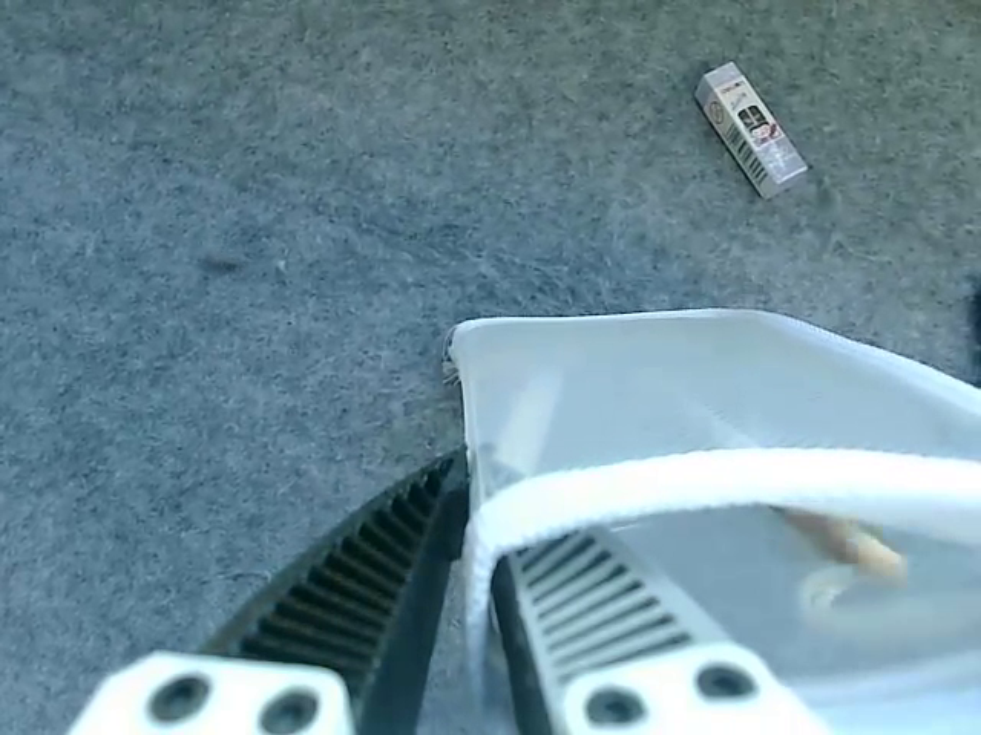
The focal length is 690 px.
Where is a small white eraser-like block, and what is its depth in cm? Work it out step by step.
Location: (751, 129)
Edge pixels: (708, 72), (788, 186)
Span in pixels = √((788 − 708)² + (186 − 72)²) = 139 px
Physical span ≈ 6.1 cm
Depth = focal length × physical span ÷ span in pixels = 690 × 6.1 ÷ 139 = 30.3 cm
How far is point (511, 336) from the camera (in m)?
0.281
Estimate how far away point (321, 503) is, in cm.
27.4
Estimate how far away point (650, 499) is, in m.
0.103
